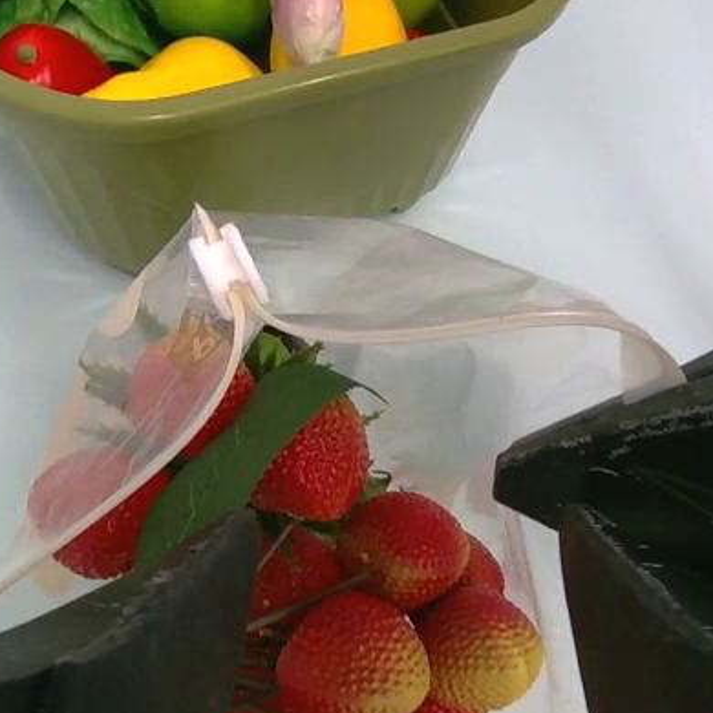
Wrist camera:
Reading the camera's view from left to right, is the gripper reached before the small red tomato at x=46, y=57? Return JSON.
Answer:
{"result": "no"}
Fill the blank with right or left so the sentence is correct for the camera view: 'The gripper is not to the ___ of the small red tomato at x=46, y=57.'
Return JSON.
Answer:
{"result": "left"}
